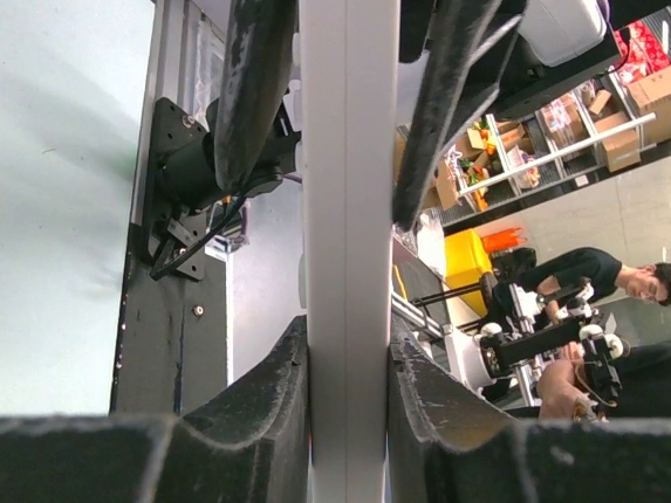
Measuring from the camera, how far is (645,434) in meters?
0.03

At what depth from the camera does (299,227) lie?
731mm

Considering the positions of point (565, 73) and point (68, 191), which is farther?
point (565, 73)

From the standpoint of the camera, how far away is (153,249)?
0.46 metres

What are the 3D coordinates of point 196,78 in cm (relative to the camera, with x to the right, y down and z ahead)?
(-17.0, -21.2, 63.0)

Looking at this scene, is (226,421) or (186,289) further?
(186,289)

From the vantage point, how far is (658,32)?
4.10 meters

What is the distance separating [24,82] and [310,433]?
1.380ft

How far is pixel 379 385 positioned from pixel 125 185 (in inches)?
16.40

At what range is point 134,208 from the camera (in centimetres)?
46.8

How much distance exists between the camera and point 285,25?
11.2 cm

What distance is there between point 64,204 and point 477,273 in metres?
4.03

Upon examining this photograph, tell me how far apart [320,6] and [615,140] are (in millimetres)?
4359

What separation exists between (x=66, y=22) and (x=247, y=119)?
1.546 feet

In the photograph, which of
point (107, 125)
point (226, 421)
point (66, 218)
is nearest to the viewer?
point (226, 421)

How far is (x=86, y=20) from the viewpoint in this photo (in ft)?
1.64

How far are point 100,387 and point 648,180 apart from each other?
4.51 meters

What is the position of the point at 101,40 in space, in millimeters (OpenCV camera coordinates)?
(-231, -209, 510)

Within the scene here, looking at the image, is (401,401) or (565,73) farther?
(565,73)

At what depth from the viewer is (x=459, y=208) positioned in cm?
436.1

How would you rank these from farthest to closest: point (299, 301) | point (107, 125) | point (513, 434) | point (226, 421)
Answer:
1. point (299, 301)
2. point (107, 125)
3. point (226, 421)
4. point (513, 434)

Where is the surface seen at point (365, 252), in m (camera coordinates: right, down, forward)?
(0.007, 0.000, 0.109)

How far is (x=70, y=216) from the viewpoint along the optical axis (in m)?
0.41
